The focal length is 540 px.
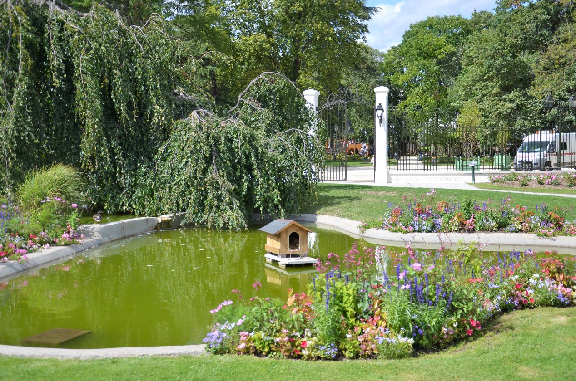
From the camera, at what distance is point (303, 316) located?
5.20 m

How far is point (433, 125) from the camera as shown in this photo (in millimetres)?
26031

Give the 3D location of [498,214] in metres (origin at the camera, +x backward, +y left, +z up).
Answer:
(-11.10, -4.31, -0.50)

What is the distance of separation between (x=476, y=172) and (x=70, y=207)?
16.2m

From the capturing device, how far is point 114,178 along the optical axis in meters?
12.9

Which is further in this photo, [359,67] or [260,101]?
[359,67]

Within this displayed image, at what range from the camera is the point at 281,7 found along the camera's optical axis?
30750 mm

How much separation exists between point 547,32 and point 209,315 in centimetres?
3393

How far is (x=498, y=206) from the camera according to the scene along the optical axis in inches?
486

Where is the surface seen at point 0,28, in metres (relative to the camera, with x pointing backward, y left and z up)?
(-11.35, 6.04, 3.40)

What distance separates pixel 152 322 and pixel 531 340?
13.4ft

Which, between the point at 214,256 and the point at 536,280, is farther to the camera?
the point at 214,256

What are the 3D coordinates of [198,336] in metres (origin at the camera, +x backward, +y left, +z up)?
(-5.87, 0.97, -1.59)

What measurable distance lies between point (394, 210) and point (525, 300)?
5.67m

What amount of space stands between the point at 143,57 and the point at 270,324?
9.50 metres

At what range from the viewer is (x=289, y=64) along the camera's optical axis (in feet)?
107

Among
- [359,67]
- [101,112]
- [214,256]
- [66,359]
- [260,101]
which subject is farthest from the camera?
[359,67]

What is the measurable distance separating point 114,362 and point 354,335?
2.15m

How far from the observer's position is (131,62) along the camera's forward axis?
1290cm

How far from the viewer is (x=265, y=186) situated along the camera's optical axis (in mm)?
12359

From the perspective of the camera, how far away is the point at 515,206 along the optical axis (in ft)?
40.9

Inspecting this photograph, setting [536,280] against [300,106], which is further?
[300,106]

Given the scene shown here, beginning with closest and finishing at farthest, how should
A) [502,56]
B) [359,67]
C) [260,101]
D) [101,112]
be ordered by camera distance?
[101,112], [260,101], [502,56], [359,67]
